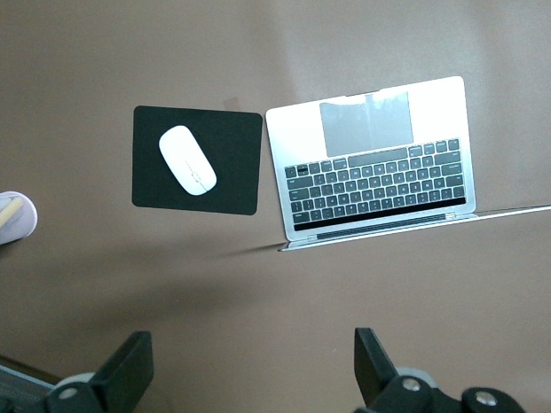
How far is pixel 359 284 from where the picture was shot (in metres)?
0.563

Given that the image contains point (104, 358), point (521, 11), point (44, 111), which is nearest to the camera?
point (521, 11)

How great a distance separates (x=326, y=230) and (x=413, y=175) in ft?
0.526

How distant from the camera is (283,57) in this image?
0.524m

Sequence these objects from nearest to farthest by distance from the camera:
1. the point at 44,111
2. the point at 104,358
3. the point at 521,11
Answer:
1. the point at 521,11
2. the point at 44,111
3. the point at 104,358

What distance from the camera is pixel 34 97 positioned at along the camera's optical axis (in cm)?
54.8

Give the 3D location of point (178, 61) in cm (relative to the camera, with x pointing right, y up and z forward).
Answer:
(-15.0, 22.5, 53.1)

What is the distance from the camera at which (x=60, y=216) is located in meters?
0.571

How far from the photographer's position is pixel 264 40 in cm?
52.2

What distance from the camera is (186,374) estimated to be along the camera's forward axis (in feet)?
1.958

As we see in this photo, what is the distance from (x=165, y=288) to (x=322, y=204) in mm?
298

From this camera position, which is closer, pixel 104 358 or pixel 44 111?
pixel 44 111

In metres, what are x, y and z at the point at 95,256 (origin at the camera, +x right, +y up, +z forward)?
(-0.304, -0.085, 0.577)

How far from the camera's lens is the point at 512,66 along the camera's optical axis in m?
0.511

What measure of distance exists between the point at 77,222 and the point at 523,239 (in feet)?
2.385

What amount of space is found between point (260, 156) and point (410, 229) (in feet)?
0.862

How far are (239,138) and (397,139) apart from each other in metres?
0.246

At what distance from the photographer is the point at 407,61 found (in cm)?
51.7

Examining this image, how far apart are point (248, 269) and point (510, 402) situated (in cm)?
49.0

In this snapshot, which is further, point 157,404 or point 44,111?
point 157,404

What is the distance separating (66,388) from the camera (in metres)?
0.104

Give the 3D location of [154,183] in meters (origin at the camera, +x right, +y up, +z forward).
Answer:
(-0.195, 0.038, 0.556)

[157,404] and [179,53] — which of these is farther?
[157,404]
